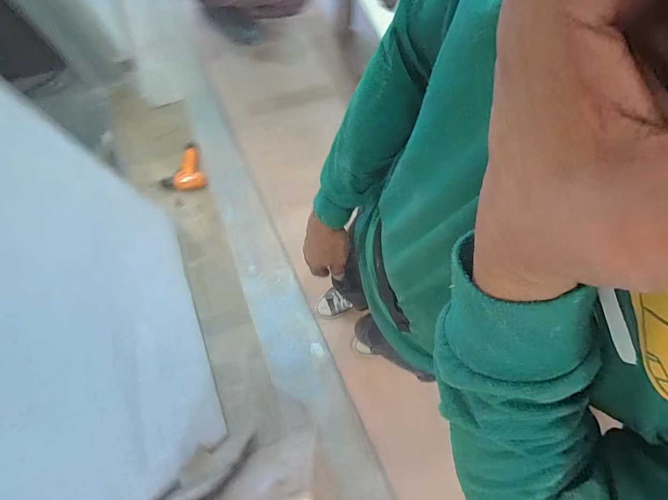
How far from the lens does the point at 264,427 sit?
52.64 inches

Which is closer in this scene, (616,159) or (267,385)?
(616,159)

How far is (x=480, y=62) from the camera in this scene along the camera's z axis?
207mm

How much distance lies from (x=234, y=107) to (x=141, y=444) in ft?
4.80

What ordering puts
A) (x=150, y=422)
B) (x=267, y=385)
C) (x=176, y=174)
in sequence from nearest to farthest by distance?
(x=150, y=422) < (x=267, y=385) < (x=176, y=174)

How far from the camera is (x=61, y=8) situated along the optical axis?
1479 millimetres

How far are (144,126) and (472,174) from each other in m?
1.83

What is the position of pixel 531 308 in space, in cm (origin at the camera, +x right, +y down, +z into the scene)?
(8.0, 2.4, 14.9)

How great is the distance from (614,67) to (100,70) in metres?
2.22

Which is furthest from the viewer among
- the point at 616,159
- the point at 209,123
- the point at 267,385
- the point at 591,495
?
the point at 209,123

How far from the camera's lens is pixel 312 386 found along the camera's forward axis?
1389 millimetres

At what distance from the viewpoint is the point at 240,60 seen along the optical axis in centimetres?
174.1

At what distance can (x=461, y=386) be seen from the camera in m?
0.19

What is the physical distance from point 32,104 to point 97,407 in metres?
0.70

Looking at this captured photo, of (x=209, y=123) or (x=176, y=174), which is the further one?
(x=209, y=123)

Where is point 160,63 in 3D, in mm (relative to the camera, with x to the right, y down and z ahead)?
(-791, -850, 1680)

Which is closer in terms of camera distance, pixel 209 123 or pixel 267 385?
pixel 267 385

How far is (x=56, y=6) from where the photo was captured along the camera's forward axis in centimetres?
146.7

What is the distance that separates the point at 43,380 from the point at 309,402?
82.5 cm

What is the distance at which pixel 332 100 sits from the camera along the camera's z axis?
1.62 metres

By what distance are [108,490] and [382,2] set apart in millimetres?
1423

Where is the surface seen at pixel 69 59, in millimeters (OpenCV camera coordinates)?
(-1196, -864, 1669)

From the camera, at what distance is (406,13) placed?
333 millimetres
